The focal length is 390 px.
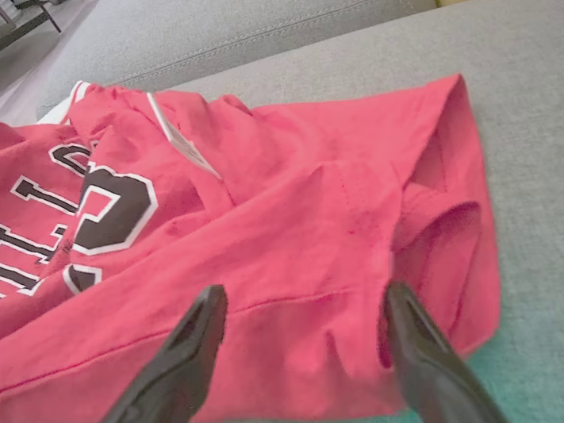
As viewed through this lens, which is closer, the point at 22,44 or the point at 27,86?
the point at 27,86

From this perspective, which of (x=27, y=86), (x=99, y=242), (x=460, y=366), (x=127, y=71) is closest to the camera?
(x=460, y=366)

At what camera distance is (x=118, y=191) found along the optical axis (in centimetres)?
18.2

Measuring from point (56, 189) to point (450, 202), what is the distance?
22.7cm

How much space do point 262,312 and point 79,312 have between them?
73mm

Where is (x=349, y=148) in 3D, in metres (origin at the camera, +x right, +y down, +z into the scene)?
(0.030, -0.028, 0.180)

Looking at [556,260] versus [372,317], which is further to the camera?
[556,260]

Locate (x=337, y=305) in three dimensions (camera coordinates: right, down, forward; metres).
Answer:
(0.017, 0.029, 0.118)

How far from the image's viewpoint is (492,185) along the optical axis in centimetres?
15.9

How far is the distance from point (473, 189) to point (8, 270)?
0.24 meters

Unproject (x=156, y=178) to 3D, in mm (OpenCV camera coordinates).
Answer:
(-57, -14, 185)

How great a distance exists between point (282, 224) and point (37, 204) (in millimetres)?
186

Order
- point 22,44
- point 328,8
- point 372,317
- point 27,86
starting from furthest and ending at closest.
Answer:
point 22,44, point 27,86, point 328,8, point 372,317

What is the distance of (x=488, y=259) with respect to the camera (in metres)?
0.13

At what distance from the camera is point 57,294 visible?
0.17 metres

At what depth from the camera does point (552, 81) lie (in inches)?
7.56

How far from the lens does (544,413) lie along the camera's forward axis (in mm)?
101

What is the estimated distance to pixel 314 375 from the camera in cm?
11.3

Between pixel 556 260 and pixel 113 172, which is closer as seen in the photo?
pixel 556 260

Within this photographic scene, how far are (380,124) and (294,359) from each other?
11.8cm

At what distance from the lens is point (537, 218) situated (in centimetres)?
14.2

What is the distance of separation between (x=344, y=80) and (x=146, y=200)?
14.5cm

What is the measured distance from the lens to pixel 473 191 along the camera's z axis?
153mm
